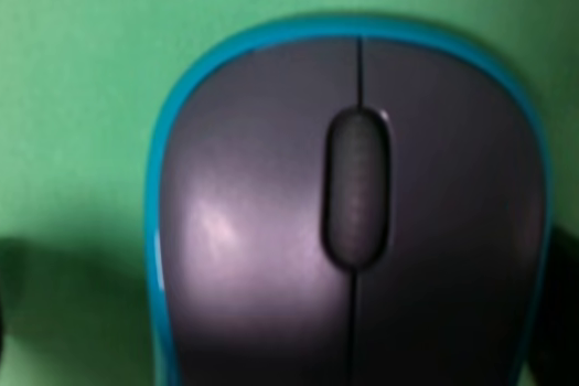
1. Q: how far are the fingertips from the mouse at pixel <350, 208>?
Close to 40 millimeters.
